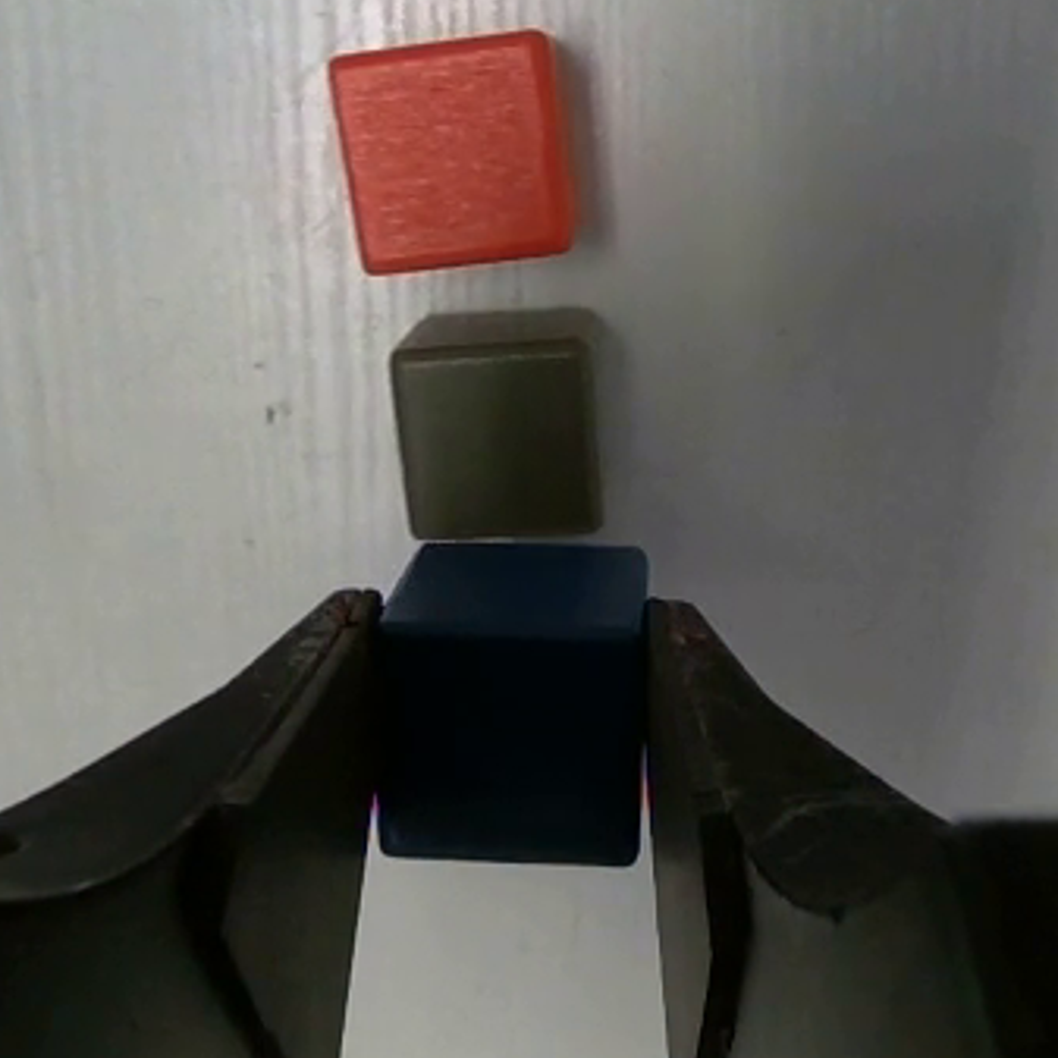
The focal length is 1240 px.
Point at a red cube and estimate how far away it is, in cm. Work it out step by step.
Location: (453, 149)
Opposite edges: (342, 168), (569, 138)
Span in the image = √((569 − 342)² + (168 − 138)²) = 229 px
Real span ≈ 3.1 cm
Distance = focal length × real span ÷ span in the image = 1240 × 3.1 ÷ 229 = 16.8 cm
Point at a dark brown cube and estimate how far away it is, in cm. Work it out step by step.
Location: (497, 425)
Opposite edges: (395, 430), (593, 422)
Span in the image = √((593 − 395)² + (430 − 422)²) = 198 px
Real span ≈ 2.9 cm
Distance = focal length × real span ÷ span in the image = 1240 × 2.9 ÷ 198 = 18.2 cm
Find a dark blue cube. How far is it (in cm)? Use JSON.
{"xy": [510, 723], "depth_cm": 13.4}
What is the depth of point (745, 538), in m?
0.211
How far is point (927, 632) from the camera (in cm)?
21.5
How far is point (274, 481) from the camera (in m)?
0.213
